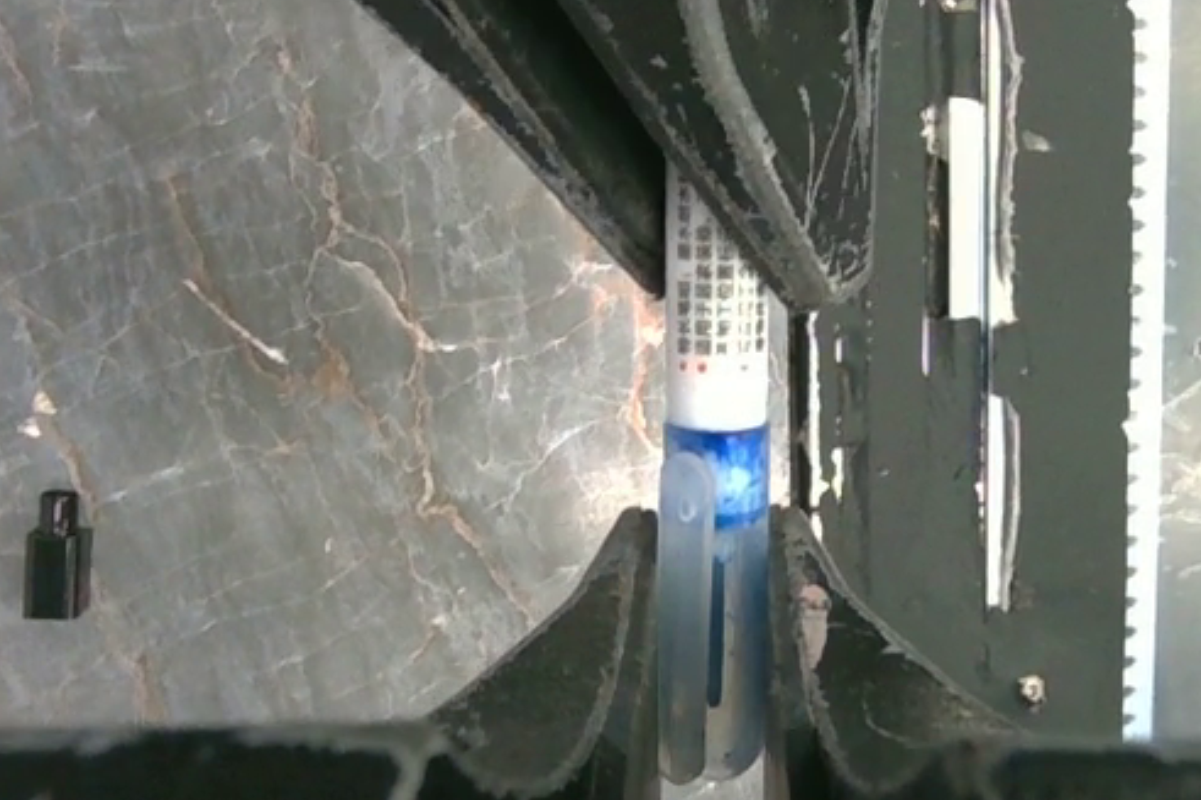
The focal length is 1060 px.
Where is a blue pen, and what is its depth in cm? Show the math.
Location: (715, 466)
Edges: (661, 479), (767, 480)
Size in pixels = √((767 - 661)² + (480 - 479)²) = 106 px
Real size ≈ 1.1 cm
Depth = focal length · real size / size in pixels = 1060 · 1.1 / 106 = 11.0 cm
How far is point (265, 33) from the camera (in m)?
0.283
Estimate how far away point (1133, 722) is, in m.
0.376
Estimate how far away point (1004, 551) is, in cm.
35.3
